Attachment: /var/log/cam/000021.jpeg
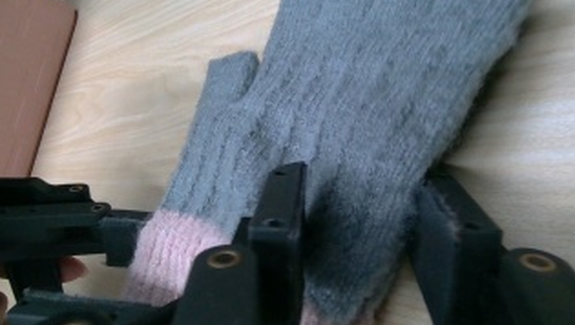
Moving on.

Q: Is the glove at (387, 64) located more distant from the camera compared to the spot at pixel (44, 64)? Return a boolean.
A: False
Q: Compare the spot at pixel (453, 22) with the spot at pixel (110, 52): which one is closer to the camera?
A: The spot at pixel (453, 22).
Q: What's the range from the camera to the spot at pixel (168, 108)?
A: ~228mm.
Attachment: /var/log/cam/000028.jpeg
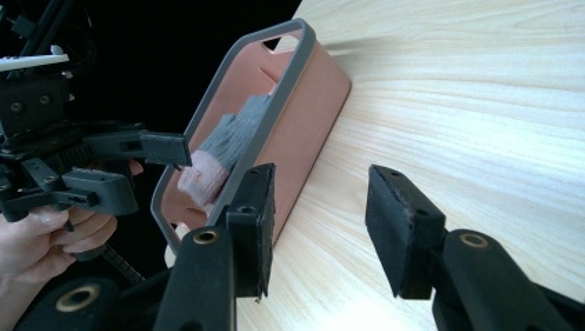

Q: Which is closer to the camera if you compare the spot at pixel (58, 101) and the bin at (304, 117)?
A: The spot at pixel (58, 101).
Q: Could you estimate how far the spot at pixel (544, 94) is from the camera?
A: ~197mm.
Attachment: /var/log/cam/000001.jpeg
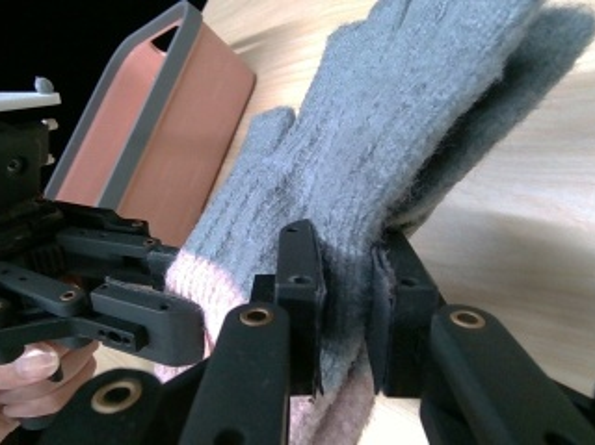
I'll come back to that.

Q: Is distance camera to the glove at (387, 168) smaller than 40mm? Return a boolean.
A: False
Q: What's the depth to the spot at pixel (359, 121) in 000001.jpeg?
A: ~100mm.
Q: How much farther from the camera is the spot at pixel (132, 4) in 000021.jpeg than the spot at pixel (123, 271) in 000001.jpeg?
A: 135mm.
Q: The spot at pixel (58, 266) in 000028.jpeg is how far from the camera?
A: ~253mm.
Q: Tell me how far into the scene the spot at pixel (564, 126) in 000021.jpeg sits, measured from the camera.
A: ~88mm.
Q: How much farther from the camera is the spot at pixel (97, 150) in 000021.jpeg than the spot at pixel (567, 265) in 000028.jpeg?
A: 129mm.
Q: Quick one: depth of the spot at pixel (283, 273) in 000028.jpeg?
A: ~303mm.
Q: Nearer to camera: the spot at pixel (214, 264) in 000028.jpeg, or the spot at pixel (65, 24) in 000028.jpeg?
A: The spot at pixel (214, 264) in 000028.jpeg.
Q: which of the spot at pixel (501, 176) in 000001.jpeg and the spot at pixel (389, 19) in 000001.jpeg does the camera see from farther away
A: The spot at pixel (501, 176) in 000001.jpeg.
